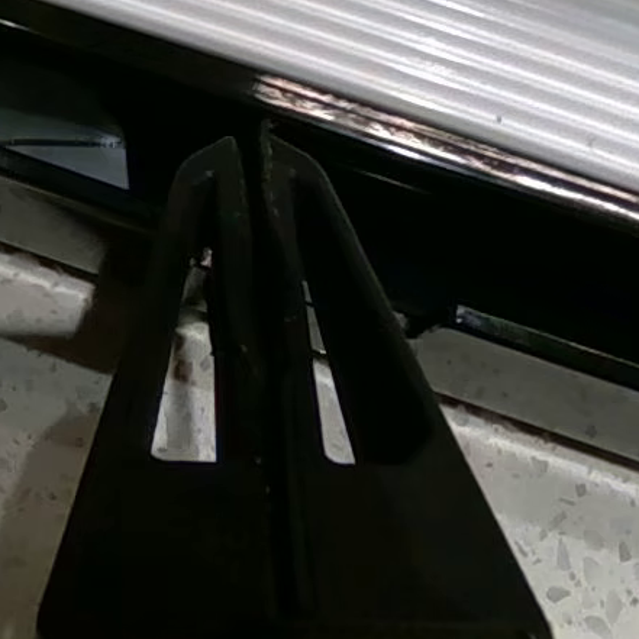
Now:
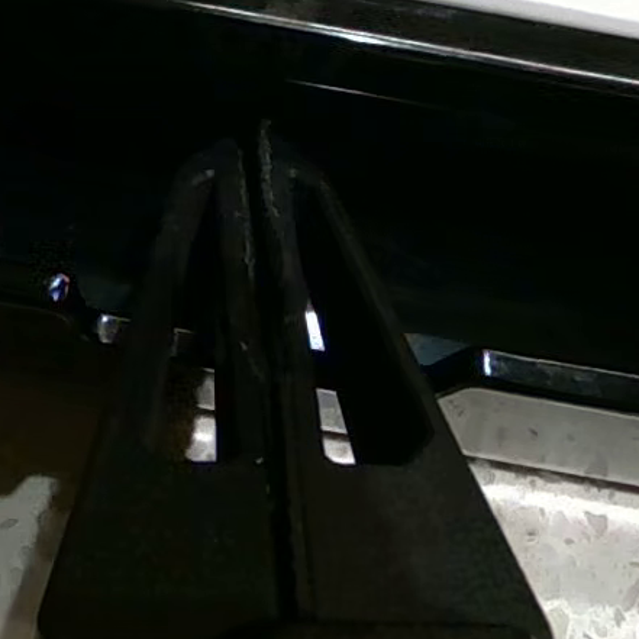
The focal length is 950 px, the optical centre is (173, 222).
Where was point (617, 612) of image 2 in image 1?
[543, 531]
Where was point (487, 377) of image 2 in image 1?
[462, 324]
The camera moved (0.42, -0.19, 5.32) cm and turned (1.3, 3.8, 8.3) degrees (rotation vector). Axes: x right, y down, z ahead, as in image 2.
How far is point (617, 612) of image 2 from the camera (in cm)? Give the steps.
Match in image 1: (543, 531)
Lens distortion: small
Without the rotation = (543, 531) rotated by (-1.3, -3.8, -8.3) degrees = (516, 496)
Parallax in y = 496 − 612 = -116 px
Pixels from centre = 496 − 222 = 274 px
Depth = (focal length × move down − pixels from centre × move ahead) / parallax = (950 × (-0.19) − 274 × 5.32) / (-116) = (-180.5 − 1457.68) / (-116) = -1638.18 / (-116) = 14.1 cm
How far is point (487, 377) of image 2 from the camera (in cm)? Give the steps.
Match in image 1: (462, 324)
Lens distortion: small
Without the rotation = (462, 324) rotated by (-1.3, -3.8, -8.3) degrees = (408, 306)
Parallax in x = 408 − 487 = -79 px
Pixels from centre = 408 − 173 = 235 px
Depth = (focal length × move right − pixels from centre × move ahead) / parallax = (950 × 0.42 − 235 × 5.32) / (-79) = (399 − 1250.2) / (-79) = -851.2 / (-79) = 10.8 cm
